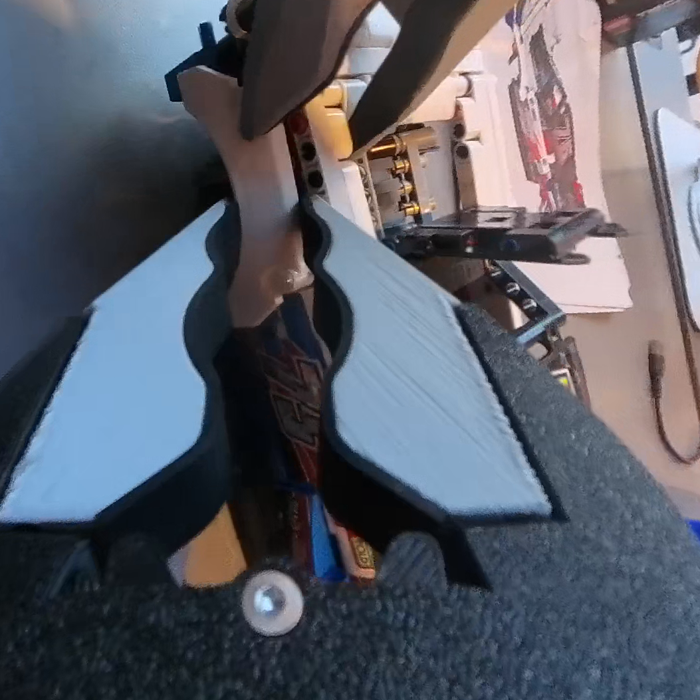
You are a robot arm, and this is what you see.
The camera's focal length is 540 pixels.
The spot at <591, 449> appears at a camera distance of 80 millimetres.
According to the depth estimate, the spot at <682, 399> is 519 millimetres from the camera.
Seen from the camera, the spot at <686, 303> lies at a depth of 548 millimetres.
